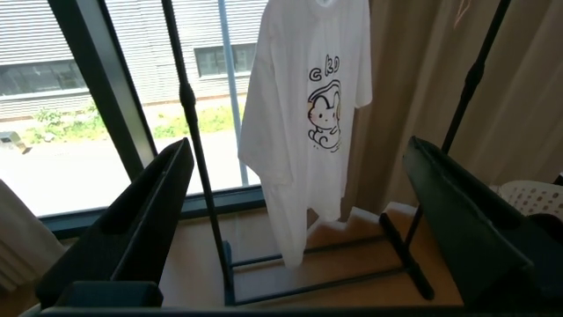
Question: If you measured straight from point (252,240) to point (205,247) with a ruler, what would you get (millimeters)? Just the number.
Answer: 213

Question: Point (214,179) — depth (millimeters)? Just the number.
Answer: 1548

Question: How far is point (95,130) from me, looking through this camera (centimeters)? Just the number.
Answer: 153.3

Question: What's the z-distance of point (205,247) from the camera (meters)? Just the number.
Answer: 1.287

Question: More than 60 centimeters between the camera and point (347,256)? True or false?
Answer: true

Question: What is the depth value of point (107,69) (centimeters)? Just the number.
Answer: 89.9

